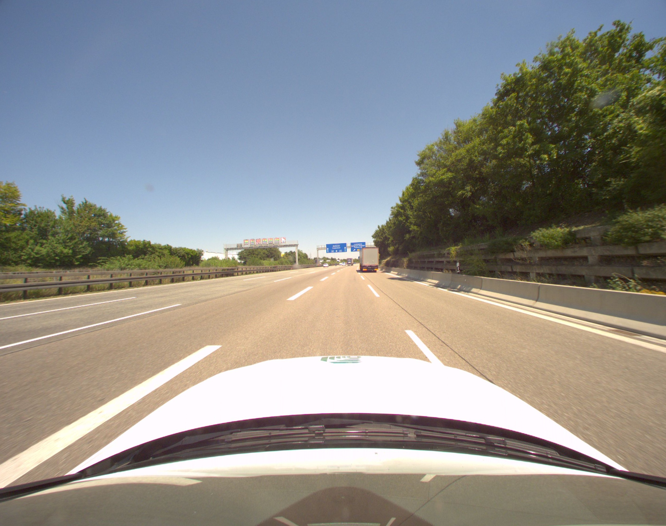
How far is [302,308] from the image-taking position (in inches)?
338

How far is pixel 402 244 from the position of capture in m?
43.9

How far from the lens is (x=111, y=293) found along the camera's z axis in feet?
44.6

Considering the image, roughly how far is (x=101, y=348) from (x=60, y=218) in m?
44.7

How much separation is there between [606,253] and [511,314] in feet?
11.2

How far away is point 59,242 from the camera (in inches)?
1306

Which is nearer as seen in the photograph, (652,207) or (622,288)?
(622,288)

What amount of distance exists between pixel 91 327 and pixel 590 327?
11.9m

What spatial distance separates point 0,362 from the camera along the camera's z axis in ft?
13.0

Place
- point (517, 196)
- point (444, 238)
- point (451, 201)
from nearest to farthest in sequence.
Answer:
point (517, 196) < point (451, 201) < point (444, 238)

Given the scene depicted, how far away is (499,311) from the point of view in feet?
25.1

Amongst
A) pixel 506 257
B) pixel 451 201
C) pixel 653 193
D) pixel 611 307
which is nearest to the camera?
pixel 611 307

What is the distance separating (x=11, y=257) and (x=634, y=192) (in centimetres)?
5217

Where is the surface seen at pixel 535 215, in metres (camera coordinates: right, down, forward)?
(9.41, -2.17, 11.87)

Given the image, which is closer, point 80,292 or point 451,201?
point 80,292

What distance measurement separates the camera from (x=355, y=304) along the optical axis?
943 centimetres

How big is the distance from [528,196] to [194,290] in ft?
64.4

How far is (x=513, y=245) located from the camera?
11.3 meters

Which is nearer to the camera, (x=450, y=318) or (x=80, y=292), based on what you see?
(x=450, y=318)

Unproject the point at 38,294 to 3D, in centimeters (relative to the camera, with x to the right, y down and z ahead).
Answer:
(-1430, 155, 1191)

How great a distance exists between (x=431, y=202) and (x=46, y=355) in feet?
67.5

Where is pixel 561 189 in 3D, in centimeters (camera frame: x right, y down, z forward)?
(981, -310, 1093)

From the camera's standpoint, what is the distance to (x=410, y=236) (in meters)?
34.3
